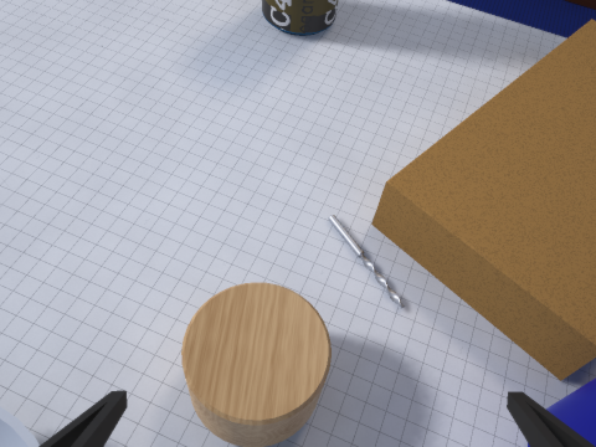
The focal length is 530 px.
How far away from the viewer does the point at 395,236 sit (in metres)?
0.269

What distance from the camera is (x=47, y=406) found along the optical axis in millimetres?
214

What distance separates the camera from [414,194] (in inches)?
9.68

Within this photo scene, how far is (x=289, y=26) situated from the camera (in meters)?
0.359

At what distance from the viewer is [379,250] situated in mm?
271

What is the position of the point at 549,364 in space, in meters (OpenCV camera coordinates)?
(0.113, 0.064, 0.236)

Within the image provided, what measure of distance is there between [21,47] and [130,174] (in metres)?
0.130

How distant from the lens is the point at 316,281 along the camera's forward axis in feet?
0.844

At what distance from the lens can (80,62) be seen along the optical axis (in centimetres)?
33.3

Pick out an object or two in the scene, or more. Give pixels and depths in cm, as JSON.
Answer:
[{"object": "cylinder", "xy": [256, 363], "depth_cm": 19.4}, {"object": "box", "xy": [559, 195], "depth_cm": 25.3}]

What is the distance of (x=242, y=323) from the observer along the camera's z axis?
202 mm

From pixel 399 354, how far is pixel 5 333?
6.80 inches

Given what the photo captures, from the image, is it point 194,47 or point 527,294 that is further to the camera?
point 194,47

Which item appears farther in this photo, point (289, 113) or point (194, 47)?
point (194, 47)

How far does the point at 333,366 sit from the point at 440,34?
267 millimetres

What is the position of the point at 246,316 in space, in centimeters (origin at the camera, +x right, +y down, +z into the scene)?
(-2.0, 3.6, 20.4)

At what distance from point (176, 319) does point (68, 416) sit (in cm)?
5.7
